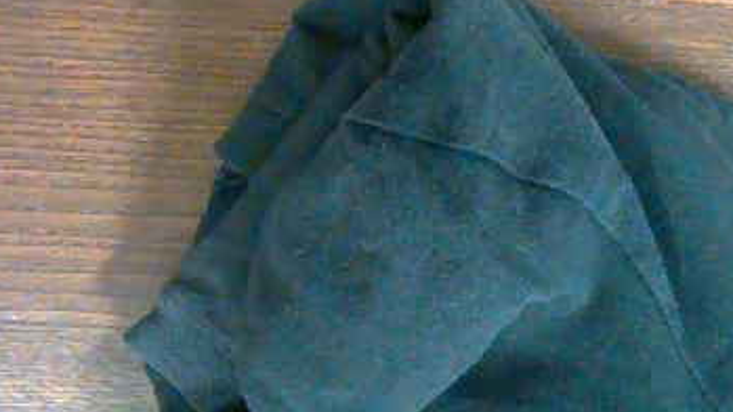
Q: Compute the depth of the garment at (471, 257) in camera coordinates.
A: I'd estimate 17.7 centimetres.
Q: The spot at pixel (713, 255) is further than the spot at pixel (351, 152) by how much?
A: About 3.6 centimetres.
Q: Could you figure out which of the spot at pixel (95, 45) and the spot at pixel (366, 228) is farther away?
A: Farther: the spot at pixel (95, 45)
